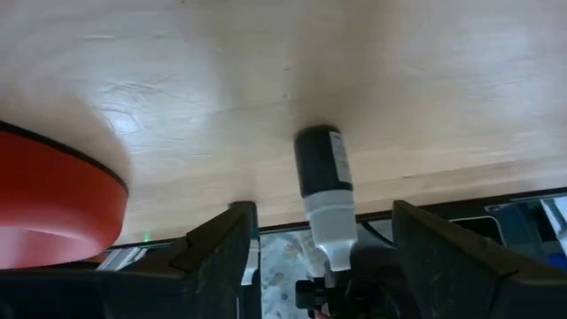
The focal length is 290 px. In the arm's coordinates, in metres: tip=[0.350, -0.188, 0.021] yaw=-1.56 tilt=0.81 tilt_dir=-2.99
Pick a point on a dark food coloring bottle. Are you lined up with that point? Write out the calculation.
Dark food coloring bottle: pixel (321, 173)
Going straight down, the gripper lands at: (300, 149)
Gap right in the image ≈ 0.003 m
Gap up in the image ≈ 0.018 m (as if seen from straight overhead; perspective puts the point's pixel below the landing spot)
Image right, in the arm's axes = (cos(yaw), sin(yaw)) = (cos(-1.56), sin(-1.56)) = (0.011, -1.000)
Image up, in the arm's axes = (-sin(yaw), cos(yaw)) = (1.000, 0.011)
Move = gap right × image right + gap up × image up = 0.003 × (0.011, -1.000) + 0.018 × (1.000, 0.011) = (0.018, -0.003) m
New position = tip + move = (0.350, -0.188) + (0.018, -0.003) = (0.368, -0.191) m
Length of the move = √(0.018² + (-0.003)²) = 0.018 m
Lined up (within 0.02 m)? 0.018 < 0.02, so yes
